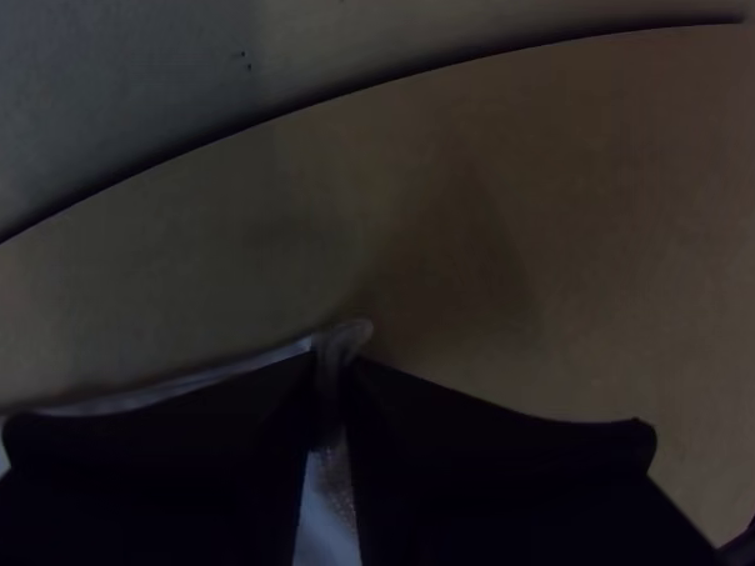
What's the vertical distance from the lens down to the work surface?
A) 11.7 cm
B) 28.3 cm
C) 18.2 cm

A

